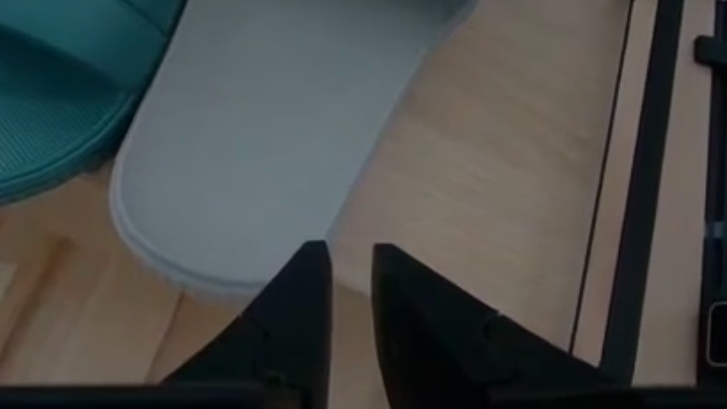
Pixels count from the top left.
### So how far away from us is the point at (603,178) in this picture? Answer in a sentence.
From the viewpoint of this photo, the point at (603,178) is 257 mm away.

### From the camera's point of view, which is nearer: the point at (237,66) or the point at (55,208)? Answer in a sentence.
Of the point at (55,208) and the point at (237,66), the one nearer the lens is the point at (237,66).

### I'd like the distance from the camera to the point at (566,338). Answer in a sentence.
The distance between the camera and the point at (566,338) comes out to 228 mm.

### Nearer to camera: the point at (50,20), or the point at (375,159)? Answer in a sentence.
Of the point at (50,20) and the point at (375,159), the camera is closer to the point at (50,20).

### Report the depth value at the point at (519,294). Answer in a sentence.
The point at (519,294) lies at roughly 231 mm from the camera.

